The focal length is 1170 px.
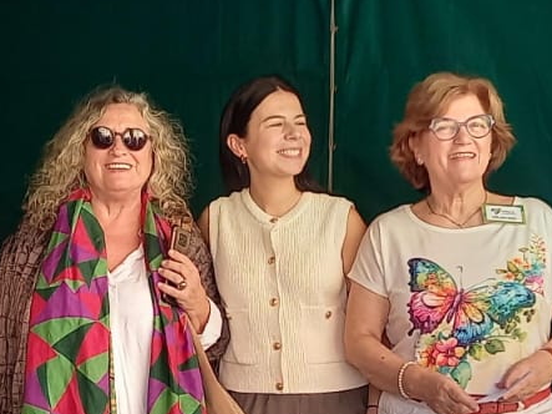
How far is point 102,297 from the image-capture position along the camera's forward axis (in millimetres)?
2471

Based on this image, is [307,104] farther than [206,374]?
Yes

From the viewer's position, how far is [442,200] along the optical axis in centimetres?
267

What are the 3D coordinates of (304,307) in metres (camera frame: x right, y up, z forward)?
(0.06, -0.23, 2.72)

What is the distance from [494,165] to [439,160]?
17 cm

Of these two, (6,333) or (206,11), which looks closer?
(6,333)

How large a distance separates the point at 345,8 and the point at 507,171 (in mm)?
793

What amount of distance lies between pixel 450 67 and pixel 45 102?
1.92 metres

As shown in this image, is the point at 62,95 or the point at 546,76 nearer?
the point at 546,76

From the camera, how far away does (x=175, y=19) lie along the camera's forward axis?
14.3ft

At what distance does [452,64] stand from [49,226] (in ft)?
5.08

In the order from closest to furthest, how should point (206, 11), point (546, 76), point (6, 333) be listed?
point (6, 333), point (546, 76), point (206, 11)

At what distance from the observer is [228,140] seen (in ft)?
9.50

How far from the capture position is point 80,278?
2.44 m

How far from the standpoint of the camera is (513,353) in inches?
100

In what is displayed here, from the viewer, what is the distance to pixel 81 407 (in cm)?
242

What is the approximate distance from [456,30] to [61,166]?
149cm

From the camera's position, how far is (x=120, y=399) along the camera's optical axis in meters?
2.47

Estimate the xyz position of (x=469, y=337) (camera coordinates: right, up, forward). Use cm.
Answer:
(40, -28, 254)

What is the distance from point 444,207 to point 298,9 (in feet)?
4.97

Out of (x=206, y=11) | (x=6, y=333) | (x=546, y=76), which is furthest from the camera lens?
(x=206, y=11)

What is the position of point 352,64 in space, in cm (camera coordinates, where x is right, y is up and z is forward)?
(24, 46, 383)

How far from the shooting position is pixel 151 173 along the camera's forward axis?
8.57 ft
